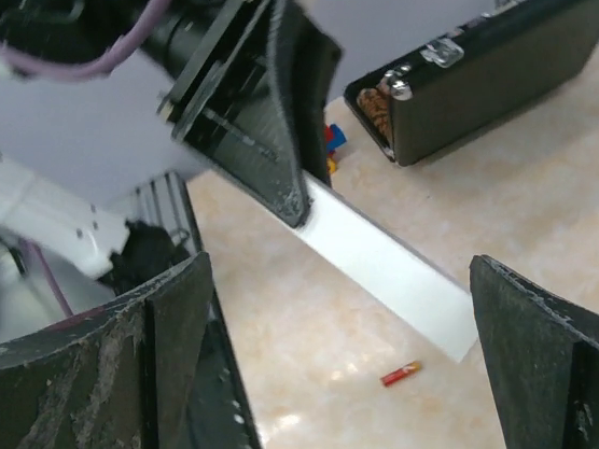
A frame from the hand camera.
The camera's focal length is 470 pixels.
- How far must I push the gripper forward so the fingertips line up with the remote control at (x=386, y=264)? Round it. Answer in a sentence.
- The forward offset of the remote control at (x=386, y=264) from the gripper's fingertips along the tool axis is 4 centimetres.
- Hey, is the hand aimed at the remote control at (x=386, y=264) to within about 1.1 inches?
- no
